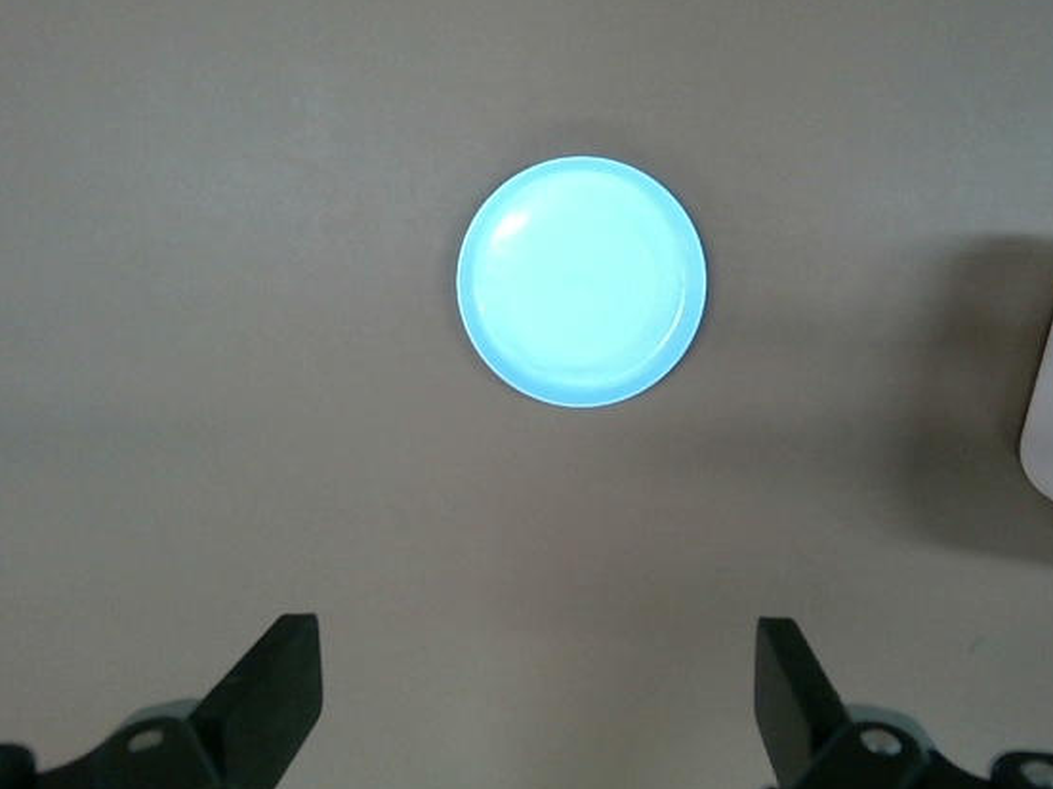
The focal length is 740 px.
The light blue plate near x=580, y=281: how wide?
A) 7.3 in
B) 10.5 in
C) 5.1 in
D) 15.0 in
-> A
